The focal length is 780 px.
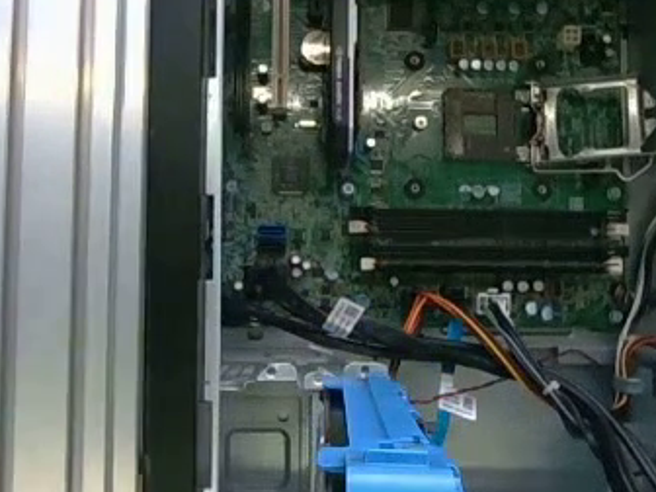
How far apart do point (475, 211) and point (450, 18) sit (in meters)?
0.117

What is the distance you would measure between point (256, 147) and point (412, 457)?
13.21 inches

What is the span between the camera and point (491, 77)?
45.9 centimetres

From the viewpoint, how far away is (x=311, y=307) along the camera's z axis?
0.387 m

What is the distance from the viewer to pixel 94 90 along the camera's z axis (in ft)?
1.529

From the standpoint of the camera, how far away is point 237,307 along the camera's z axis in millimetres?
415

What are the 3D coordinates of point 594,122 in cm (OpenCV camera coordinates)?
(15.9, -7.4, 46.0)

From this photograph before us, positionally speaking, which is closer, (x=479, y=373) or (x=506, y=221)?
(x=479, y=373)

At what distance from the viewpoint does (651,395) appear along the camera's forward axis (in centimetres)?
41.8

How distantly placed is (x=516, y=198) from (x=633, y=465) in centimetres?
16.6

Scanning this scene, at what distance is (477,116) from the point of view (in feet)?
1.499

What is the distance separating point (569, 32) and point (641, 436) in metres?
0.233

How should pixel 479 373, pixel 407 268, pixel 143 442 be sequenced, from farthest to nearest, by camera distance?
pixel 407 268, pixel 479 373, pixel 143 442

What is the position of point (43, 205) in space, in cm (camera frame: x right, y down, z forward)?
(-16.8, -2.4, 46.0)

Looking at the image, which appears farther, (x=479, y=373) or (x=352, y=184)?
(x=352, y=184)

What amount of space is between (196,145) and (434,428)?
0.634 feet

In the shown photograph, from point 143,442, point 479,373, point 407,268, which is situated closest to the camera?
point 143,442

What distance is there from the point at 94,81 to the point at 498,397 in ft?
1.015

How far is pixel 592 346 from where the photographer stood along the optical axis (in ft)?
1.501

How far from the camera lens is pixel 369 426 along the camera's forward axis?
6.31 inches

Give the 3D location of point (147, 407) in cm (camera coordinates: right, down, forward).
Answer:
(-6.5, 5.9, 28.0)

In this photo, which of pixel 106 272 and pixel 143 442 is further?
pixel 106 272

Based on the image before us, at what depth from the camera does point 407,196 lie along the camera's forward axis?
0.452 m
